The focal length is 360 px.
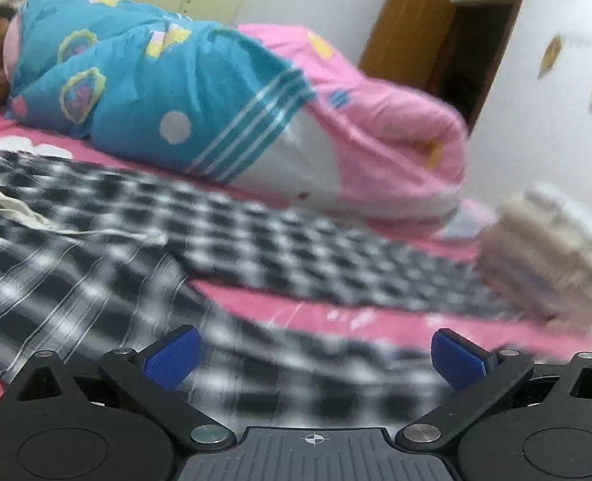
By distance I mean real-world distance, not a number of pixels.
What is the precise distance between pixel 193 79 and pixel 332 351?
1.605 ft

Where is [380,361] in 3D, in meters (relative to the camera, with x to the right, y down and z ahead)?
(0.085, 0.123, 0.344)

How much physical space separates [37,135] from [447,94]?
275.0 cm

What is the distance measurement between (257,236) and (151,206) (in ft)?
0.534

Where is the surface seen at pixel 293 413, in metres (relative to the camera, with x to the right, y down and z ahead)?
(-0.004, 0.133, 0.255)

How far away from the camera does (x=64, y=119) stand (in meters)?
0.585

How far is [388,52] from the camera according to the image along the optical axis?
7.634ft

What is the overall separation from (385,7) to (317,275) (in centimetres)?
253.1

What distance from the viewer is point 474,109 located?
7.008 ft

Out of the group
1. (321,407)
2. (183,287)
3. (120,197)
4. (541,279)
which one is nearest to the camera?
(321,407)

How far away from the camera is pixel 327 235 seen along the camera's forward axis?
24.76 inches

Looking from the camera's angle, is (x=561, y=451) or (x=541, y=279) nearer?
(x=561, y=451)

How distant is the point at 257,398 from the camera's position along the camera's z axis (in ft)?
0.839

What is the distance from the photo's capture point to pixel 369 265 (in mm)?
571

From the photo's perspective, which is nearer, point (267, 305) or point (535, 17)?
point (267, 305)

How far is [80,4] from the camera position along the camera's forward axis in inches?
26.04

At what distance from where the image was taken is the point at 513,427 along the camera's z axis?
0.190 ft
